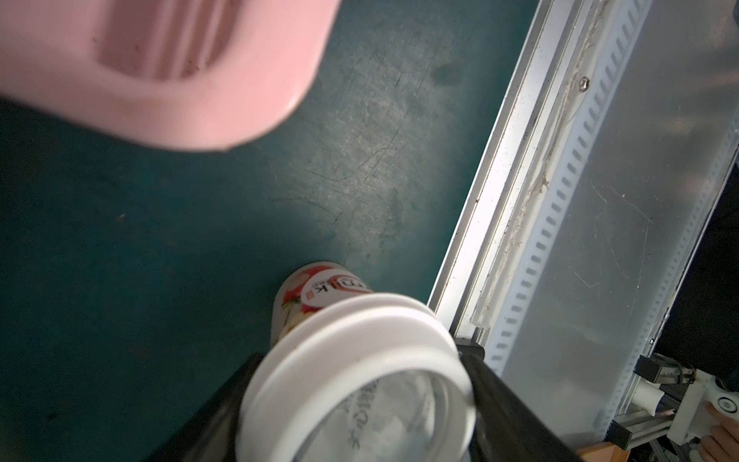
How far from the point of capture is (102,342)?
0.098 meters

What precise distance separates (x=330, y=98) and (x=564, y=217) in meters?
0.213

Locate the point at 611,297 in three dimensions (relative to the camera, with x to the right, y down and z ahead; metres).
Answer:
(0.285, 0.079, 0.299)

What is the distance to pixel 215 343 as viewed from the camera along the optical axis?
0.117 m

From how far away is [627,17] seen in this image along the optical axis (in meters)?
0.197

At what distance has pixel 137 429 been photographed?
4.33 inches

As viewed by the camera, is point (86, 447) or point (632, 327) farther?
point (632, 327)

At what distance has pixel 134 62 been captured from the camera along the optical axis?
83 mm

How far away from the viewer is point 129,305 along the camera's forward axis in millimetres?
99

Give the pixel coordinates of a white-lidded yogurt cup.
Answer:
(355, 372)

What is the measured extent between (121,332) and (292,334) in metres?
0.083

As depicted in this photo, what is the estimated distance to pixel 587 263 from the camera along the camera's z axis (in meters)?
0.253

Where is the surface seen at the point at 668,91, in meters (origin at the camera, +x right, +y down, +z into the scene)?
(0.298, -0.123, 0.254)

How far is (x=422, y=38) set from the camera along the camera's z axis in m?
0.130

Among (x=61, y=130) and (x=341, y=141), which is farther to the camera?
(x=341, y=141)

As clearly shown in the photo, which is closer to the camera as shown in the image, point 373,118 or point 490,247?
point 373,118

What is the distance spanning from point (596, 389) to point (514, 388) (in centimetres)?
21.1

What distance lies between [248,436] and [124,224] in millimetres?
82
